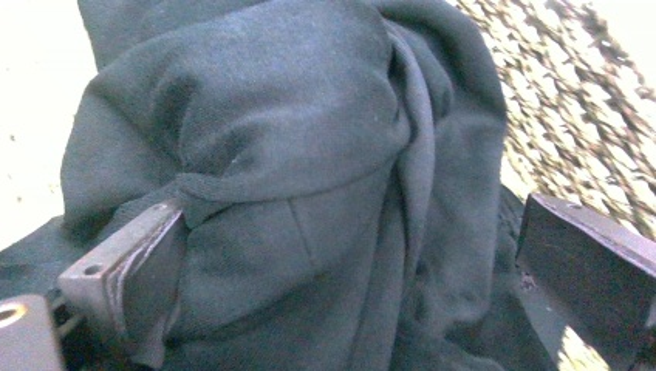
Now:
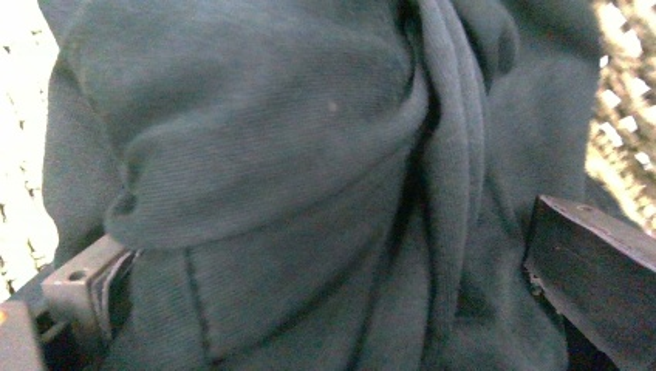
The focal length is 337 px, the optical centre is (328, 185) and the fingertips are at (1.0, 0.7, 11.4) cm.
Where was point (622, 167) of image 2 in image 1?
[535, 187]
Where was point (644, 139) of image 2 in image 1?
[546, 165]
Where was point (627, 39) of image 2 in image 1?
[529, 95]
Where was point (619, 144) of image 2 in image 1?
[532, 169]
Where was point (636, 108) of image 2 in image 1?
[539, 143]
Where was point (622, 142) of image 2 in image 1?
[533, 168]
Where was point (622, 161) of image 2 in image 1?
[535, 182]
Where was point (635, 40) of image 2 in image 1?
[534, 96]
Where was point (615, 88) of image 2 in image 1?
[525, 128]
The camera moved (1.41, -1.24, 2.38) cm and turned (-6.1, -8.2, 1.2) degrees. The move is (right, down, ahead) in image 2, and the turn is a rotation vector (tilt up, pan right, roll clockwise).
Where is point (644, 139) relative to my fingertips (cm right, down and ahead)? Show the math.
Same point in image 1: (546, 165)
Lens distortion: small
Without the rotation = (546, 165) rotated by (6.1, 8.2, -1.2) degrees = (625, 118)
Disparity in y = 118 - 139 = -21 px
Pixels from centre = 118 - 185 = -67 px
Depth = (focal length * move down - pixels from centre * move ahead) / disparity = (337 * (-1.24) - (-67) * 2.38) / (-21) = (-417.88 - (-159.46)) / (-21) = -258.42 / (-21) = 12.3 cm
Right of the camera ~ 11.7 cm
Down from the camera ~ -1.7 cm
Offset = (right, down, depth) - fingertips = (11.7, -1.7, 12.3) - (1.0, 0.7, 11.4) = (10.7, -2.4, 0.9) cm
Between the fingers? no
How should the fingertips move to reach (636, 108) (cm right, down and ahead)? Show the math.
Same point in image 1: (539, 143)
Lens distortion: small
Without the rotation = (539, 143) rotated by (6.1, 8.2, -1.2) degrees = (618, 93)
Disparity in x = 618 - 636 = -18 px
Pixels from centre = 618 - 328 = 290 px
Depth = (focal length * move right - pixels from centre * move ahead) / disparity = (337 * 1.41 - 290 * 2.38) / (-18) = (475.17 - 690.2) / (-18) = -215.03 / (-18) = 11.9 cm
Right of the camera = (x - centre x) * depth / focal length = (636 - 328) * 11.9 / 337 = 10.9 cm
Down from the camera = (y - centre y) * depth / focal length = (108 - 185) * 11.9 / 337 = -2.7 cm
Offset = (right, down, depth) - fingertips = (10.9, -2.7, 11.9) - (1.0, 0.7, 11.4) = (9.9, -3.4, 0.5) cm
Between the fingers? no
